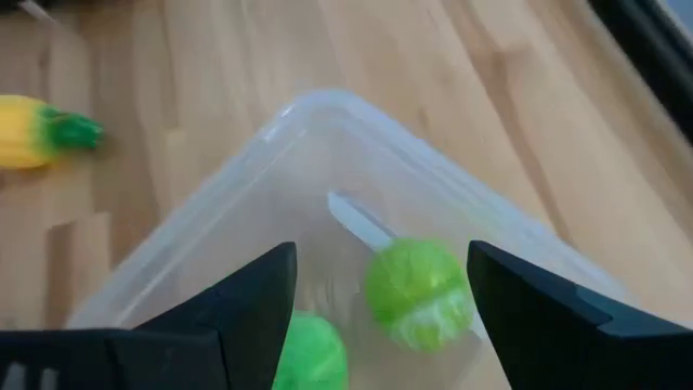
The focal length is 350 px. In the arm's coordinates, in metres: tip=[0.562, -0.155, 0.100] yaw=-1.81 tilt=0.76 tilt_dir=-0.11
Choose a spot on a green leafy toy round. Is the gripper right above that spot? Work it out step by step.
Green leafy toy round: at (419, 299)
Going straight down, the gripper lands at: (390, 284)
Error right in the image ≈ 0.013 m
Error up in the image ≈ -0.007 m
Image right, in the arm's axes = (cos(yaw), sin(yaw)) = (cos(-1.81), sin(-1.81)) = (-0.237, -0.972)
Image up, in the arm's axes = (-sin(yaw), cos(yaw)) = (0.972, -0.237)
Move = error right × image right + error up × image up = 0.013 × (-0.237, -0.972) + (-0.007) × (0.972, -0.237) = (-0.010, -0.011) m
New position = tip + move = (0.562, -0.155) + (-0.010, -0.011) = (0.552, -0.166) m
Length of the move = √((-0.010)² + (-0.011)²) = 0.015 m
Lined up (within 0.02 m)? 0.015 < 0.02, so yes
